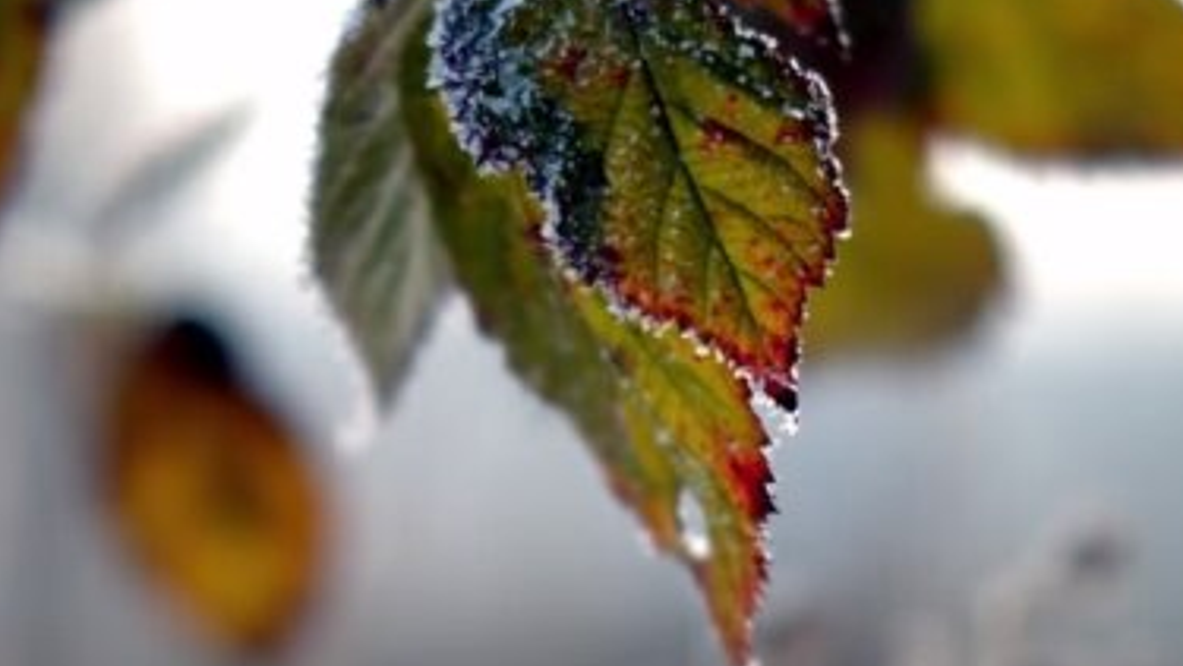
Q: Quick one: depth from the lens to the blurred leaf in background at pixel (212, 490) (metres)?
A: About 0.526 metres
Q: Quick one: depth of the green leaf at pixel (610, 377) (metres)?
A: About 0.250 metres
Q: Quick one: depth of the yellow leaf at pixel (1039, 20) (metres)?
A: About 0.323 metres
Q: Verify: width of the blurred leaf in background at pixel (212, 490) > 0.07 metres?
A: No
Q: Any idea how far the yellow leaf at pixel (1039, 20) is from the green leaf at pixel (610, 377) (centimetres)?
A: About 8.9 centimetres
